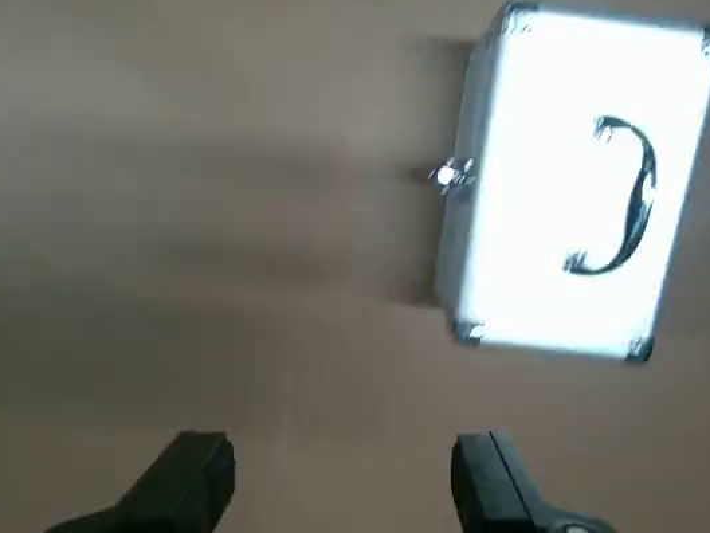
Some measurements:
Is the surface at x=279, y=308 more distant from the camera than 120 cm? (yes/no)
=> No
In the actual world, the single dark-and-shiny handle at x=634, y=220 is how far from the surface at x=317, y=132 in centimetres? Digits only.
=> 29.7
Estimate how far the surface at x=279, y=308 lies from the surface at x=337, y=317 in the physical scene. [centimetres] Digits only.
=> 6.2
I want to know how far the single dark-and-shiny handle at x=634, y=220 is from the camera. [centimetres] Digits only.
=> 38.3
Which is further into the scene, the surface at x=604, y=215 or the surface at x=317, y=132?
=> surface at x=317, y=132
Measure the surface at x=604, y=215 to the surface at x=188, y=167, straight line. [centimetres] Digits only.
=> 38.8
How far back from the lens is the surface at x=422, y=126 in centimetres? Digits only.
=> 50.9
